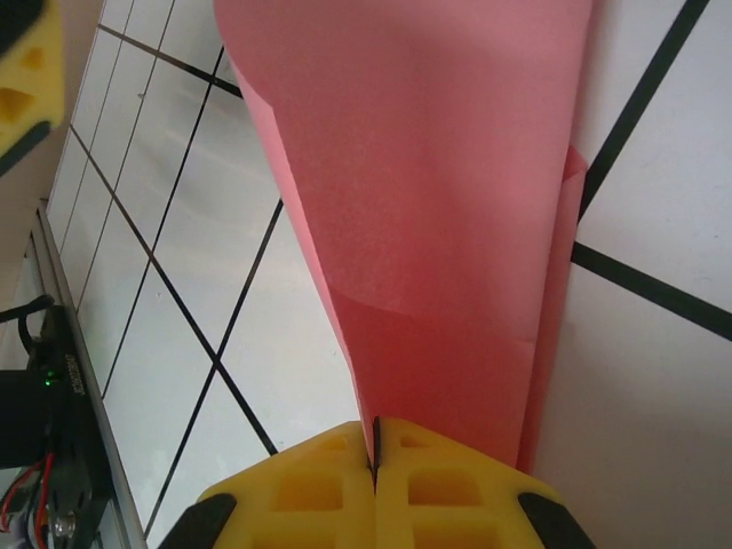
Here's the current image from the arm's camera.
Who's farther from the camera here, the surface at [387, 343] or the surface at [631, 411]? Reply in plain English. The surface at [387, 343], it's more distant.
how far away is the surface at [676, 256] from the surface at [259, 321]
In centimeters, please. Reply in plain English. Best guess: 13.0 cm.
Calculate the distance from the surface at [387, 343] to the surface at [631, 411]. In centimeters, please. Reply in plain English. Estimated: 4.9 cm.
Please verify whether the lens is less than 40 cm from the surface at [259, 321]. Yes
